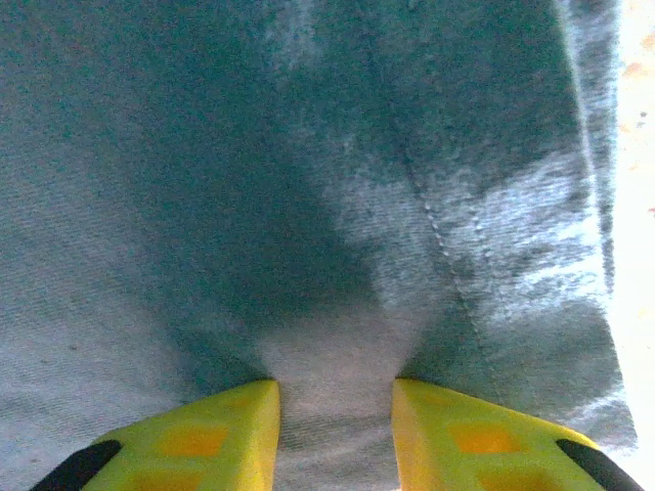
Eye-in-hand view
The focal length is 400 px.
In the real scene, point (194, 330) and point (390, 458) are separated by 6.2 centimetres, point to point.
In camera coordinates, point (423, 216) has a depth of 6.7 centimetres.
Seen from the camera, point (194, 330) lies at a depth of 8.0 centimetres.
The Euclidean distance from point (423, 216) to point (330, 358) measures 3.7 centimetres.
